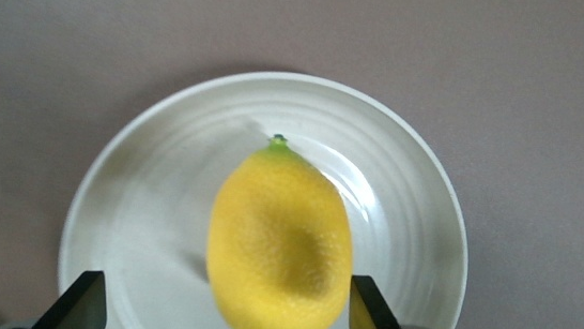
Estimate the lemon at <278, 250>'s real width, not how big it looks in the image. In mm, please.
71 mm.
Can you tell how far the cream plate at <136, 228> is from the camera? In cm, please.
20.8 cm.
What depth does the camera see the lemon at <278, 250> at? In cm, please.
15.9 cm.
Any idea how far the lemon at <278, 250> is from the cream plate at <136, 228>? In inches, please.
3.3 in.
